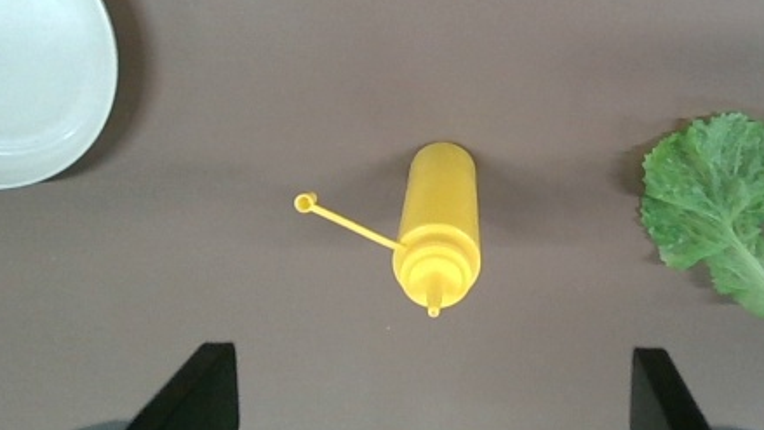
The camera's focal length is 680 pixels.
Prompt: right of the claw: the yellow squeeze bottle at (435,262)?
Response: No.

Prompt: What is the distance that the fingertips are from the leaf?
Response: 14.2 in.

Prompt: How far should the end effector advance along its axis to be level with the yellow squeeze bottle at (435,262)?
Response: 7.1 in.

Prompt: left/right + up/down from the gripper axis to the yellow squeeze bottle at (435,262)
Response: Left: 0.5 in, then down: 1.4 in.

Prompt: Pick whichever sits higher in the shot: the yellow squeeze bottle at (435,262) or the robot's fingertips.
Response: The yellow squeeze bottle at (435,262).

